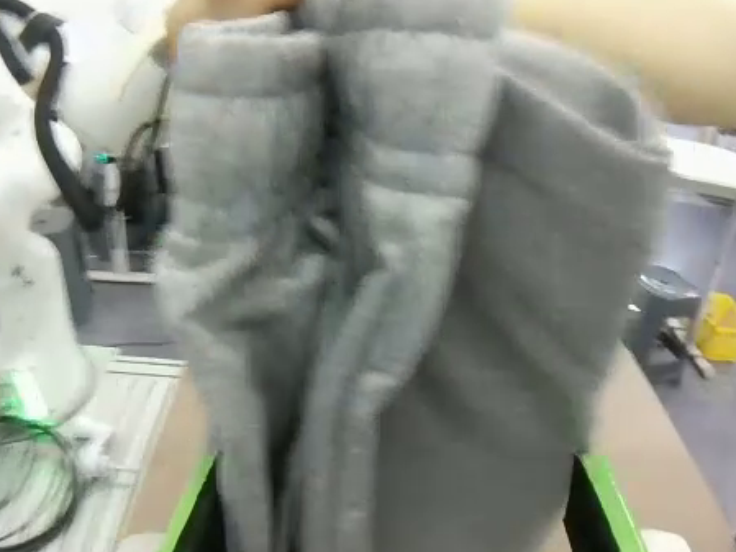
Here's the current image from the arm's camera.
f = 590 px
depth at pixel (615, 467) ... 22.6 inches
viewer distance to pixel (708, 402) ... 83.1 inches
pixel (95, 513) z-depth ... 25.0 inches
depth gap pixel (728, 477) vs pixel (135, 371) ... 32.9 inches
viewer distance to pixel (735, 289) ... 121.2 inches
pixel (631, 502) distance from viewpoint ... 20.8 inches
